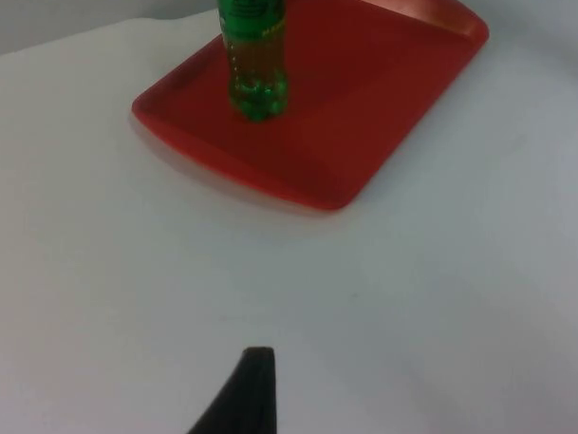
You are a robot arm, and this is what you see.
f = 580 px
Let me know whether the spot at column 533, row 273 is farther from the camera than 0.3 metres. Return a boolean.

True

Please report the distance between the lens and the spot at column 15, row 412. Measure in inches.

Around 15.9 inches.

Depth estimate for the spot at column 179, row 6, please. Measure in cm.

Around 75.0 centimetres.

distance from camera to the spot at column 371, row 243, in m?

Around 0.496 metres.

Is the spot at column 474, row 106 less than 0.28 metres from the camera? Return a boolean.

False

